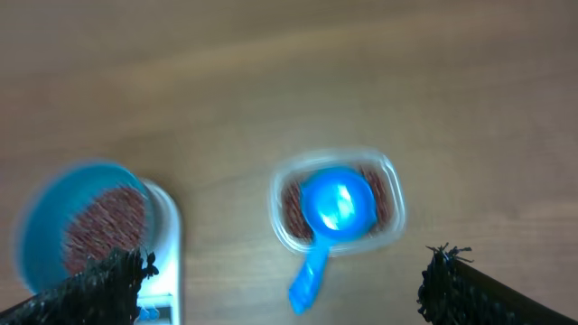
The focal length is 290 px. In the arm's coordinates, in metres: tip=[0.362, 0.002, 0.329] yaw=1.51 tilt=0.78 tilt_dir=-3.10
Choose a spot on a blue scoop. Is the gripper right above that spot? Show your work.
Blue scoop: pixel (338, 199)
Spot straight below the gripper: (308, 267)
Error right in the image ~ 0.038 m
Error up in the image ~ 0.078 m
Image right, in the arm's axes = (cos(yaw), sin(yaw)) = (cos(1.51), sin(1.51)) = (0.061, 0.998)
Image up, in the arm's axes = (-sin(yaw), cos(yaw)) = (-0.998, 0.061)
Move = error right * image right + error up * image up = 0.038 * (0.061, 0.998) + 0.078 * (-0.998, 0.061) = (-0.076, 0.043) m
Goal = tip + move = (0.362, 0.002) + (-0.076, 0.043) = (0.286, 0.045) m
Length of the move = sqrt((-0.076)**2 + 0.043**2) = 0.087 m
Lined up (within 0.02 m)? 0.087 >= 0.02, so no
